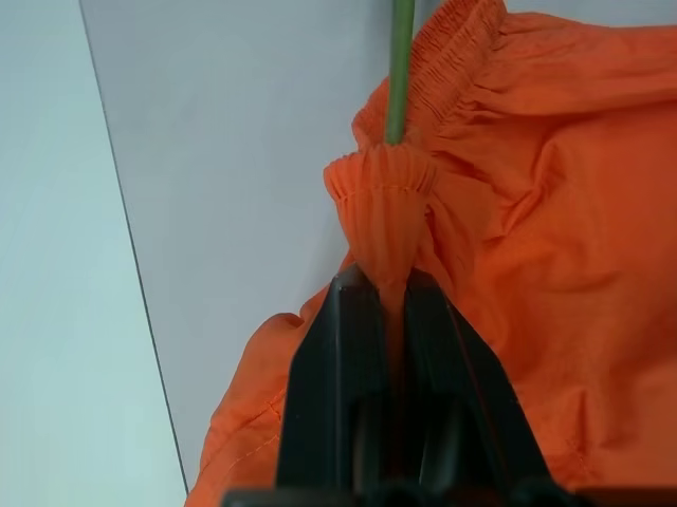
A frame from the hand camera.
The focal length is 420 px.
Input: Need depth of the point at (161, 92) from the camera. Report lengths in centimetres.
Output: Roughly 32.6 centimetres
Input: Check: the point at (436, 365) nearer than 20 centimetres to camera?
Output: Yes
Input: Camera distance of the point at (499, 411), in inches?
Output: Roughly 2.4 inches
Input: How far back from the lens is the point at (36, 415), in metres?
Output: Roughly 0.305 metres
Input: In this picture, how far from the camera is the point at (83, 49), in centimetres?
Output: Roughly 36.9 centimetres
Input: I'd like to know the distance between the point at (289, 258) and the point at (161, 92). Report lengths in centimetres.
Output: Roughly 18.2 centimetres
